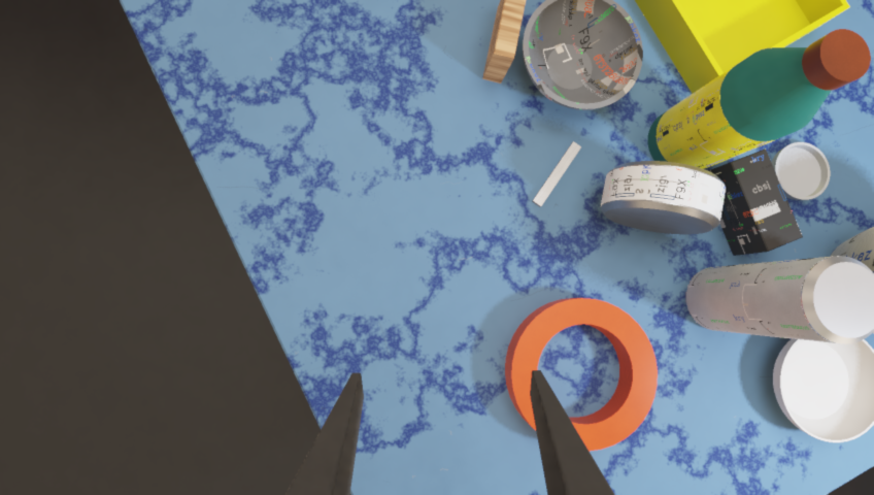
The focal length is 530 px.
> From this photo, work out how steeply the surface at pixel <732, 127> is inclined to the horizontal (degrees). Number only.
90
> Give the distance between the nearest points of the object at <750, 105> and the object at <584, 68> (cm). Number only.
3.8
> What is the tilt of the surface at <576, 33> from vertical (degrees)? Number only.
49
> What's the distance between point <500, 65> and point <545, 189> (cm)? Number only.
10.5
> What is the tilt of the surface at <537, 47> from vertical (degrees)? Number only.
43
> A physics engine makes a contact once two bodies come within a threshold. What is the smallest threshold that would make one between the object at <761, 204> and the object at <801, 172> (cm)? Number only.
2.7
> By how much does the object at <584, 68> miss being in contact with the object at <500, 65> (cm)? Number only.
0.6
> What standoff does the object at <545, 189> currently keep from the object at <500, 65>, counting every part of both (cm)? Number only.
7.8
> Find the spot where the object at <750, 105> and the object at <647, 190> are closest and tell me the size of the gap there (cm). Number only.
2.0
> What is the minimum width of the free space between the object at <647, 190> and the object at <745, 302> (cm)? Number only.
3.3
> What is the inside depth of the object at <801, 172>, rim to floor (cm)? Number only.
0.6
